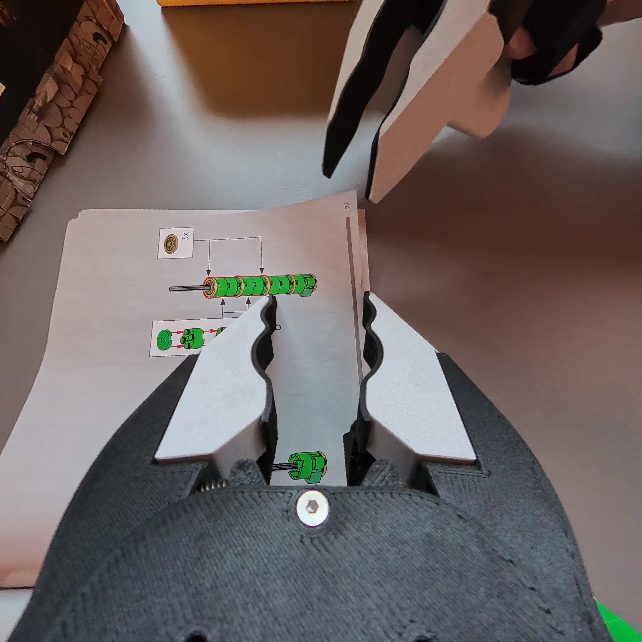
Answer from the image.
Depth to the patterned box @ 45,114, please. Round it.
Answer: 6 in
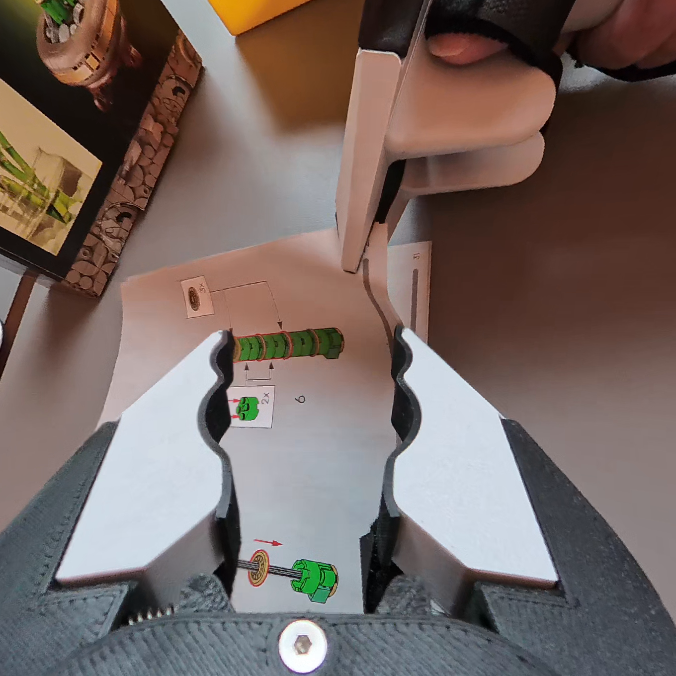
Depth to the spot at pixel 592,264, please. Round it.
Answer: 6 in
